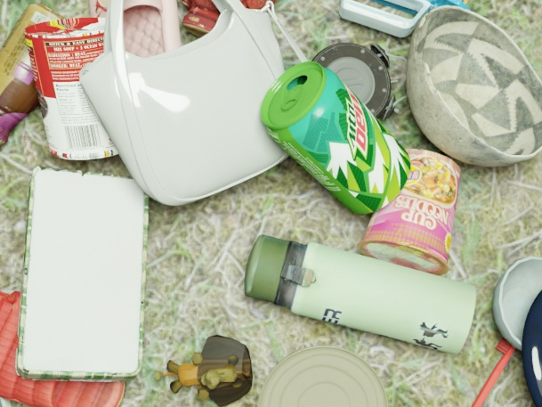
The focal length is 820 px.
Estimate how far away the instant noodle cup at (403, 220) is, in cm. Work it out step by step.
Edges: (431, 150), (399, 265)
Physical size across the view ≈ 12.2 cm
Size in pixels = √((431 - 399)² + (265 - 150)²) = 119 px
Depth = focal length × physical size / size in pixels = 820 × 12.2 / 119 = 84.1 cm
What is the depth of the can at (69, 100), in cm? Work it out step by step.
Edges: (63, 18), (76, 160)
Physical size across the view ≈ 13.8 cm
Size in pixels = √((76 - 63)² + (160 - 18)²) = 143 px
Depth = focal length × physical size / size in pixels = 820 × 13.8 / 143 = 79.1 cm
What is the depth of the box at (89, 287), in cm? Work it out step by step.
Edges: (90, 173), (77, 380)
Physical size across the view ≈ 20.2 cm
Size in pixels = √((90 - 77)² + (380 - 173)²) = 207 px
Depth = focal length × physical size / size in pixels = 820 × 20.2 / 207 = 80.0 cm
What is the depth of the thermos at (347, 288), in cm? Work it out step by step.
Edges: (246, 264), (472, 323)
Physical size across the view ≈ 23.8 cm
Size in pixels = √((472 - 246)² + (323 - 264)²) = 234 px
Depth = focal length × physical size / size in pixels = 820 × 23.8 / 234 = 83.4 cm
